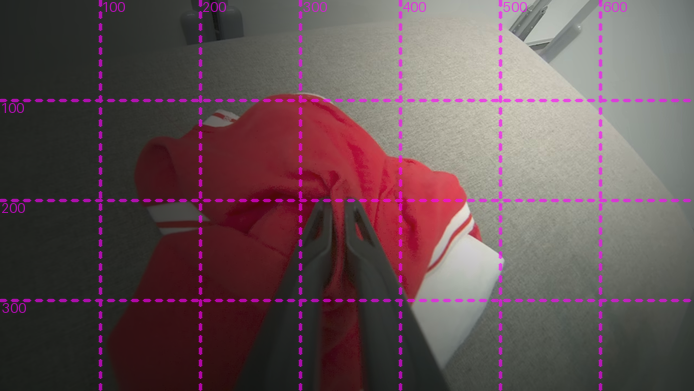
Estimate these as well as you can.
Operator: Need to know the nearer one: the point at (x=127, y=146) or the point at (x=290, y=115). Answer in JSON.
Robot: {"answer": "point at (x=290, y=115)"}
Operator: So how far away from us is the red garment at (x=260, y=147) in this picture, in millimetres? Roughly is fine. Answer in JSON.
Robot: {"answer_mm": 135}
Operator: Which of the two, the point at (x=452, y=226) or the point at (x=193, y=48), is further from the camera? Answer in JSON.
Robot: {"answer": "point at (x=193, y=48)"}
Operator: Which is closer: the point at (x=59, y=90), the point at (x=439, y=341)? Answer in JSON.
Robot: {"answer": "point at (x=439, y=341)"}
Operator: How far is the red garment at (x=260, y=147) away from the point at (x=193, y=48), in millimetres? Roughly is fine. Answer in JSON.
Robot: {"answer_mm": 204}
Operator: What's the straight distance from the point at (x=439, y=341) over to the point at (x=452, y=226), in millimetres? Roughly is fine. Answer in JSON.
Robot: {"answer_mm": 63}
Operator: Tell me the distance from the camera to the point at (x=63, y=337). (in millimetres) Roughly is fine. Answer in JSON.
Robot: {"answer_mm": 125}
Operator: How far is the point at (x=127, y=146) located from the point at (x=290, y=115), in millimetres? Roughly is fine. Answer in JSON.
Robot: {"answer_mm": 135}
